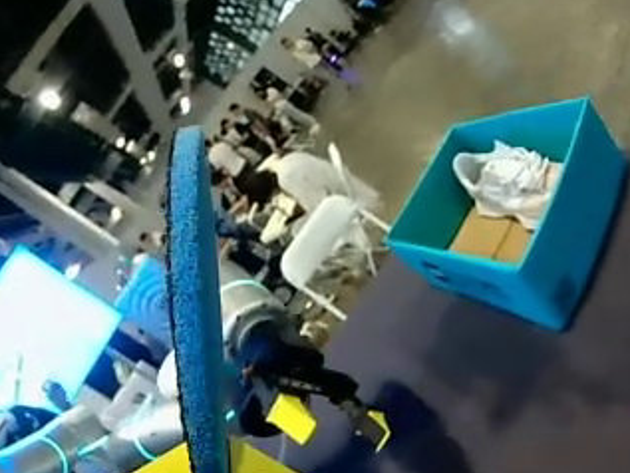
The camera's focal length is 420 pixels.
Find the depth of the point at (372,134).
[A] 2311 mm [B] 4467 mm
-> B
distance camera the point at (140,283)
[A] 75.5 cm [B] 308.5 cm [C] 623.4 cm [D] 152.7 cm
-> B
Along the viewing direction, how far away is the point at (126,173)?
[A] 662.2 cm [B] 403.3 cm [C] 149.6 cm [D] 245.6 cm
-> A
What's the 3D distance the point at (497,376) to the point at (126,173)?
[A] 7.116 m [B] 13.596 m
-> A
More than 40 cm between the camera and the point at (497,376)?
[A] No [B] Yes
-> B
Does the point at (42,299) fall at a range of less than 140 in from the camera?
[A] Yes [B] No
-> A
